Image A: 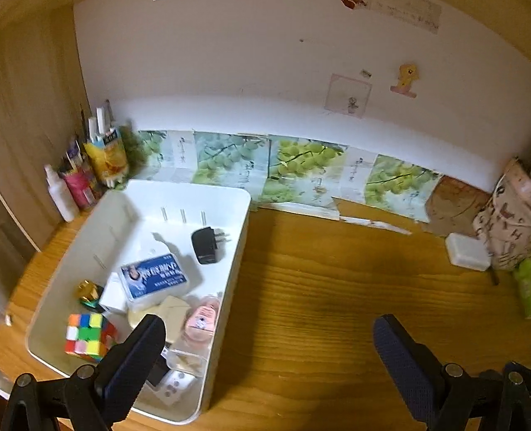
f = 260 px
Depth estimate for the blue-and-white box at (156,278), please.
11.9 inches
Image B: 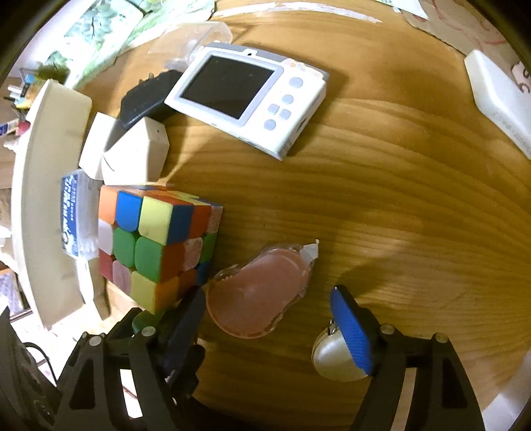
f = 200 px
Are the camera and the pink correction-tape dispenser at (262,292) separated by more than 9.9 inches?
no
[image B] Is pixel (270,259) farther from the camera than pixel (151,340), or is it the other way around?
pixel (270,259)
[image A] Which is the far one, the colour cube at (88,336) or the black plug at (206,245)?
the black plug
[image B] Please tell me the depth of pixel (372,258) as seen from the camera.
4.1 inches
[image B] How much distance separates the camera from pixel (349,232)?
4.1 inches
